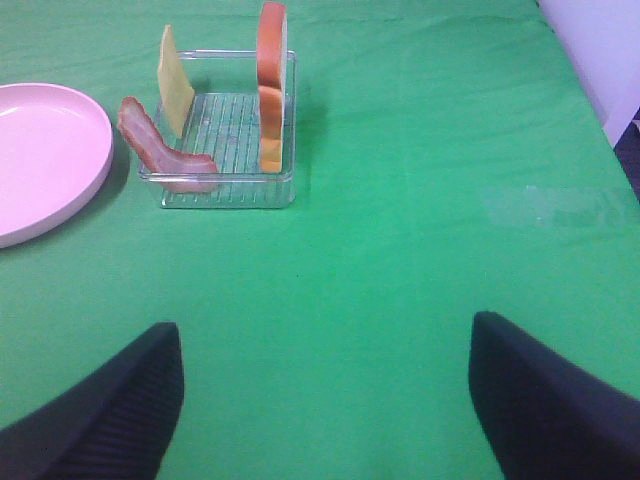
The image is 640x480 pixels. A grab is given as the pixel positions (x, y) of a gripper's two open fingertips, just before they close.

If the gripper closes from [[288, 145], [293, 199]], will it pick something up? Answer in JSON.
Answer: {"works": false, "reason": "off_balance"}

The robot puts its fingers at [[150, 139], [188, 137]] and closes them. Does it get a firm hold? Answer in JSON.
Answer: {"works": false, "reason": "finger_hits_object"}

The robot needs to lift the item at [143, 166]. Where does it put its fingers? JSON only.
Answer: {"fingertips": [[206, 207], [207, 151]]}

